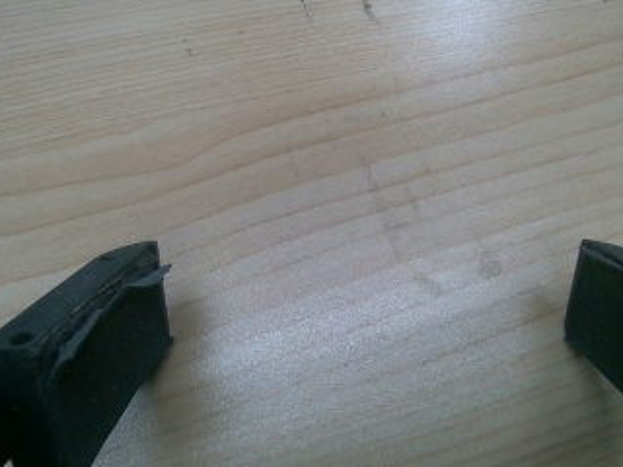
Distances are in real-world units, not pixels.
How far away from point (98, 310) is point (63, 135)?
8.5cm

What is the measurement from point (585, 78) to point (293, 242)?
0.360 ft

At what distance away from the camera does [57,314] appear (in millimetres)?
63

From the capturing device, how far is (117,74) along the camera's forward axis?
138 mm

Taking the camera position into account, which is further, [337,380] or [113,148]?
[113,148]

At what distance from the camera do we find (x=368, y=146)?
0.12 metres

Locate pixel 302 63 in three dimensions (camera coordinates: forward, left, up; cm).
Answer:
(13.9, 0.3, 5.6)

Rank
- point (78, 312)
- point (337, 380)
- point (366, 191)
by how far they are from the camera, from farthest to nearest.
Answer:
point (366, 191), point (337, 380), point (78, 312)

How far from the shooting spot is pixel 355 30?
144mm

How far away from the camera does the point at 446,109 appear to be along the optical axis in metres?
0.13

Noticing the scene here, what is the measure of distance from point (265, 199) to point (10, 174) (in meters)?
0.07

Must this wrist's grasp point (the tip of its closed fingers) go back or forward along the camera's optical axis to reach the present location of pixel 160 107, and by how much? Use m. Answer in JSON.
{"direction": "forward", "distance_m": 0.020}

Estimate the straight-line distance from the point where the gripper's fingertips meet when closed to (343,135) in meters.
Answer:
0.04

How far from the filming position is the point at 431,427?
9.4 centimetres

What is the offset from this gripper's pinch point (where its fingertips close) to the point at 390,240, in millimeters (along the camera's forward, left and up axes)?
(1, -8, 5)

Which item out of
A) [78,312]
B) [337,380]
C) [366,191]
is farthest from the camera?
[366,191]

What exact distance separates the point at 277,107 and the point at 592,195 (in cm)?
9.6

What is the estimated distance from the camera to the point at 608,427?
9.3 cm

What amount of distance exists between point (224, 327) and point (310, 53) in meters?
0.09

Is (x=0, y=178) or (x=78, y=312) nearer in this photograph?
(x=78, y=312)

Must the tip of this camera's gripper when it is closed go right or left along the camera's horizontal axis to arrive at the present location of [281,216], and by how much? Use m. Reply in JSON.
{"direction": "left", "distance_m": 0.021}

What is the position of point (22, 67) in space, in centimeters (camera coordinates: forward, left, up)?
(14.0, 9.6, 5.5)

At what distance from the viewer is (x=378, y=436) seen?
93 mm

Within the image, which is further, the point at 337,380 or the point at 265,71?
the point at 265,71

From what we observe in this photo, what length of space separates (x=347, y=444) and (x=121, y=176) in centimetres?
9.4

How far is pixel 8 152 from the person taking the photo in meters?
0.13

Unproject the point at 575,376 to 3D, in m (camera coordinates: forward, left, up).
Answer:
(0.098, -0.062, -0.034)
